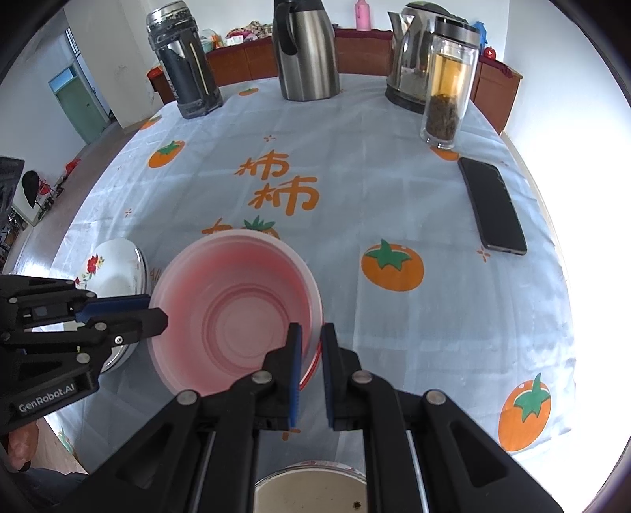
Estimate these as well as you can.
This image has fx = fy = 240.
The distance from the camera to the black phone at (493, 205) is 24.4 cm.
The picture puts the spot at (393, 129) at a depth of 34.2 cm.
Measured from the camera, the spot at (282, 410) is 6.9 cm away.
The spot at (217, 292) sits 18.3 cm from the camera.
